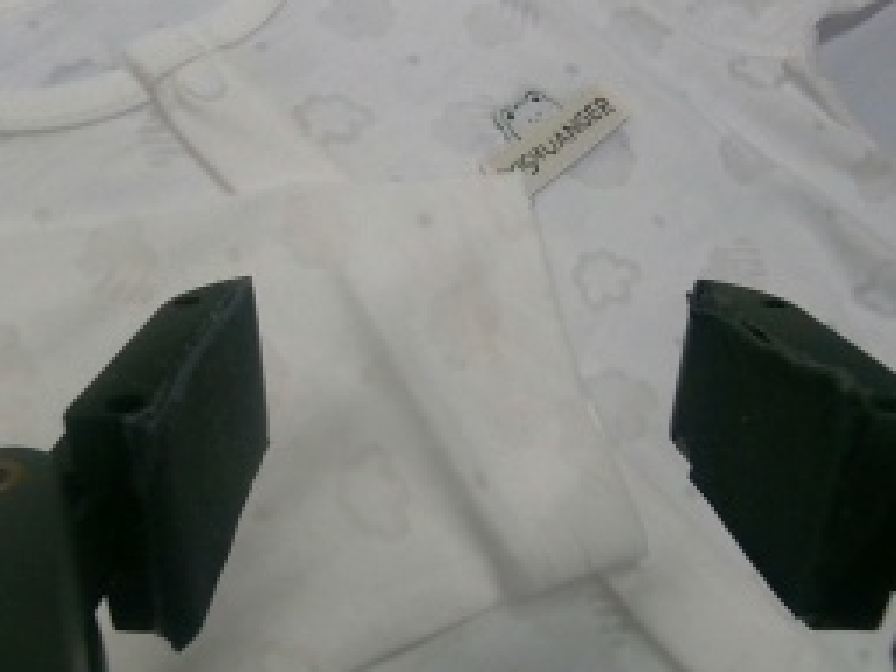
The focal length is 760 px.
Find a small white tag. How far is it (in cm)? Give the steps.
Position in the image: (572, 131)
Edge pixels: (539, 119), (573, 163)
Size in the image = sqrt((573 - 539)^2 + (163 - 119)^2) = 56 px
Actual size: about 1.4 cm
Depth = focal length * actual size / size in the image = 760 * 1.4 / 56 = 19.0 cm
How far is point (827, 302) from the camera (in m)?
0.176
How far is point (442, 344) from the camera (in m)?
0.146
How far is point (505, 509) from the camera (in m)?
0.137
